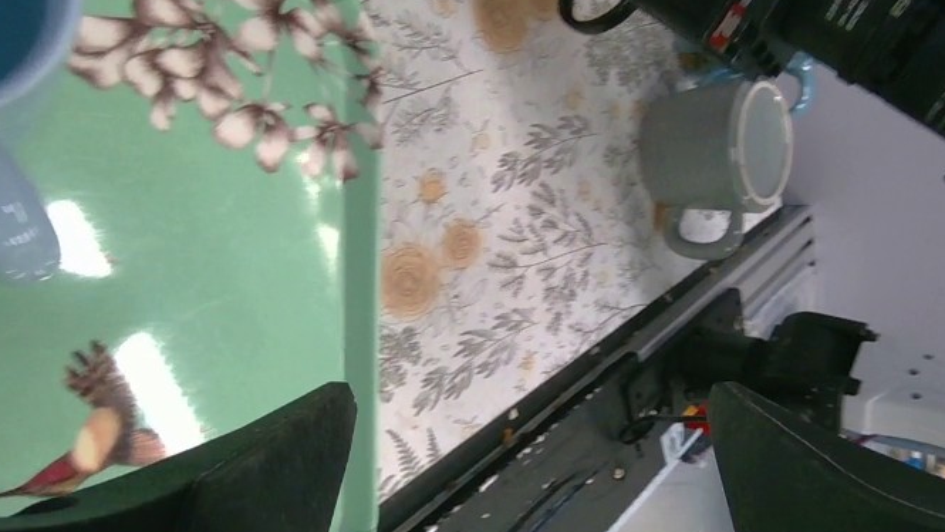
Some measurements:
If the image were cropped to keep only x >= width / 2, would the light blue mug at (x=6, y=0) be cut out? Yes.
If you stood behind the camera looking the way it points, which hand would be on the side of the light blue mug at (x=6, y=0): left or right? Left.
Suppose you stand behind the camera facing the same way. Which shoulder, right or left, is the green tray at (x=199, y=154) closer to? Left.
